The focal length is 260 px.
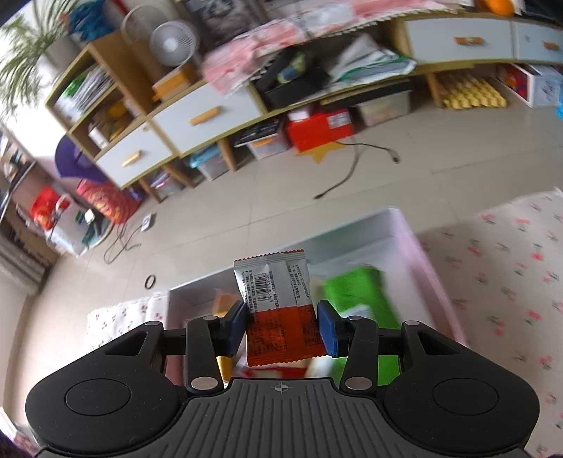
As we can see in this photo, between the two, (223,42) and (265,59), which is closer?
(265,59)

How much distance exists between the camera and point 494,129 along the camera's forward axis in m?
0.628

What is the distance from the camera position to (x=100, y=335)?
35.3 centimetres

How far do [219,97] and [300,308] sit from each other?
839 mm

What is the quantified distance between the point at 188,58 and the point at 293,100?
416mm

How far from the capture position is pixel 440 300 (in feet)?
0.542

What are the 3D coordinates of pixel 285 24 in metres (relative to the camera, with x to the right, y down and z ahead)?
(0.010, -0.683, 0.609)

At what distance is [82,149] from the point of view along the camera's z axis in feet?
2.803

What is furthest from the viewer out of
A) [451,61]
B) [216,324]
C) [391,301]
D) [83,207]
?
[83,207]

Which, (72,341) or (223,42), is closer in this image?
(223,42)

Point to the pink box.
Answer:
(417,269)

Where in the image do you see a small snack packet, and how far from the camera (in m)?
(276, 303), 0.133 m

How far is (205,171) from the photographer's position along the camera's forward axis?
105.4 cm

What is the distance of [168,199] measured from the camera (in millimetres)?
1180

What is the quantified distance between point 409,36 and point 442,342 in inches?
34.92

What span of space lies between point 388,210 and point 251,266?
142 mm

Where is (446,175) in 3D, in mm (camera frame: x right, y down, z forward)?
(470, -193, 631)

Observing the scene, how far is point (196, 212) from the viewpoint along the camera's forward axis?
3.331 feet

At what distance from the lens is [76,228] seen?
4.268 ft
